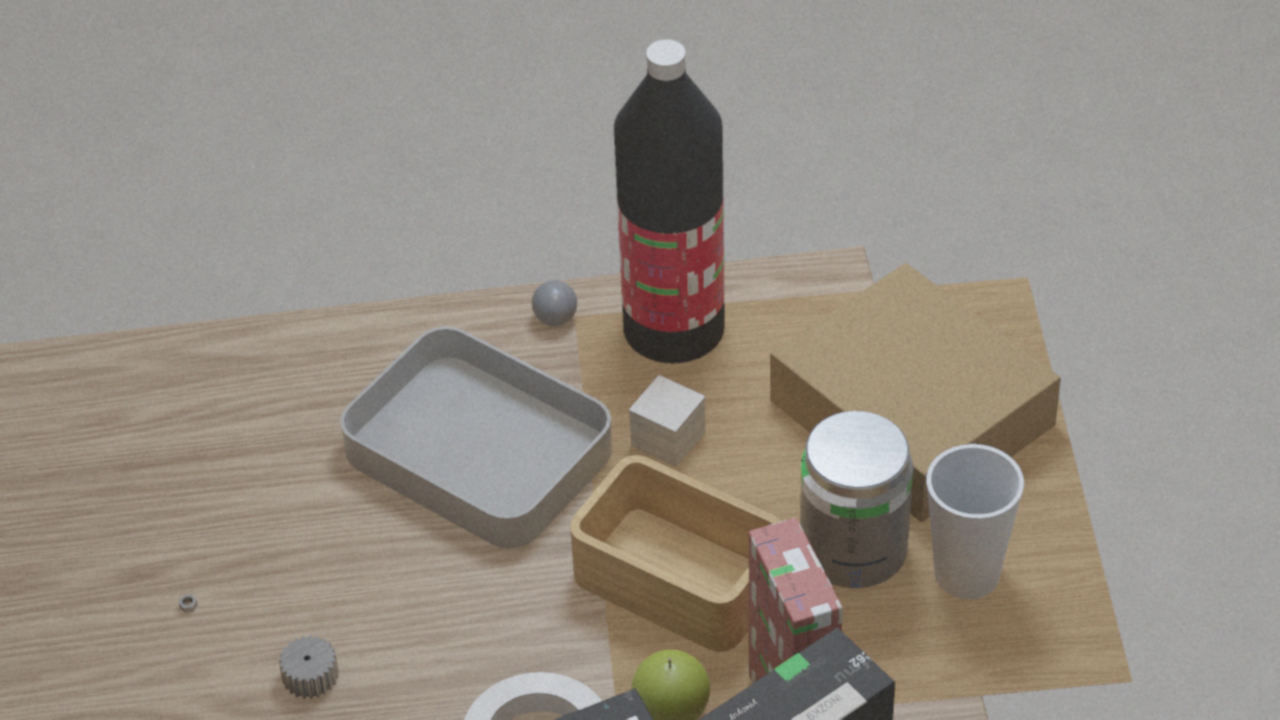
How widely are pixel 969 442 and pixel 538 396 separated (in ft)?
1.21

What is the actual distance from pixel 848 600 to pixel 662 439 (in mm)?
210

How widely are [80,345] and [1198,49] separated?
182.4 cm

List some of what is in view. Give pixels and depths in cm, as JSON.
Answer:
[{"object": "ball", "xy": [554, 303], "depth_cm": 246.3}, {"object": "jar", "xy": [857, 498], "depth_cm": 220.4}]

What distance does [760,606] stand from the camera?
213.0cm

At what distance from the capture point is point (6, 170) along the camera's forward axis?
3700 mm

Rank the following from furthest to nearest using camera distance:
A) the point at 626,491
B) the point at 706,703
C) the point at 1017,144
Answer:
the point at 1017,144
the point at 626,491
the point at 706,703

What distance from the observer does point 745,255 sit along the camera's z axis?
3557mm

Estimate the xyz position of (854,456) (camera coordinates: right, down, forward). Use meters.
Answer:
(0.165, 0.074, 2.216)

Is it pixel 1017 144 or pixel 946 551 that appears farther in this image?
pixel 1017 144

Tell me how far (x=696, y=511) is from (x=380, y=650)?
27.3 centimetres

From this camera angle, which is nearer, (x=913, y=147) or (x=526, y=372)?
(x=526, y=372)

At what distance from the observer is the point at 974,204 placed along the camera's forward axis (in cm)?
360.7

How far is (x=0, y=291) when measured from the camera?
11.652 feet

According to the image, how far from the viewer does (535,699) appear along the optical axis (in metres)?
2.20

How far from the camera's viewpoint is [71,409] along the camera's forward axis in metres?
2.44

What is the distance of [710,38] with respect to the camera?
12.584 ft

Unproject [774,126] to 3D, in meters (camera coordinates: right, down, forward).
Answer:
(0.173, -0.300, 3.715)
